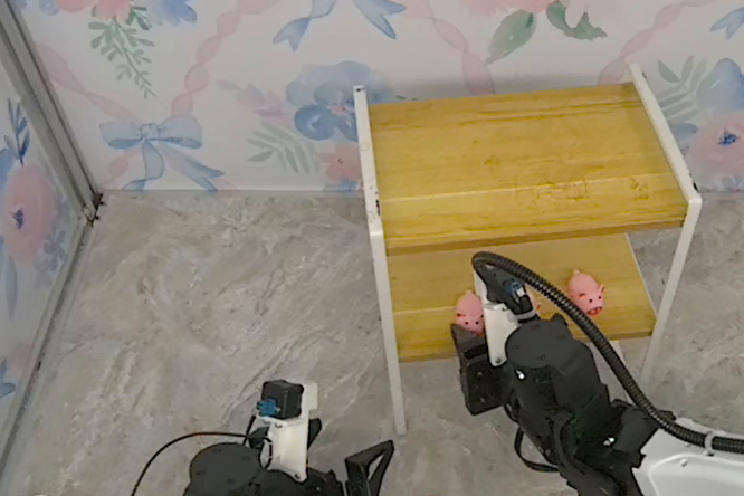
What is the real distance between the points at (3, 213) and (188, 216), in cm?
24.0
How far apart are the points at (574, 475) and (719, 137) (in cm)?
69.6
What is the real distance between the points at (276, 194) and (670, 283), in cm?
63.7
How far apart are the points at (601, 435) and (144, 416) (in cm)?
58.5
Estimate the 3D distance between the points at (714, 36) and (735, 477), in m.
0.674
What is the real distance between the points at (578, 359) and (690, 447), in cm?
10.6
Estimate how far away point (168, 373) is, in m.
1.042
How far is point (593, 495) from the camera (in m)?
0.667
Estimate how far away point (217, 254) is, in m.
1.162
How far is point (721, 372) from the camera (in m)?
1.039
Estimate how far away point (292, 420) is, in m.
0.763
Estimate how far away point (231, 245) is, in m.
1.174
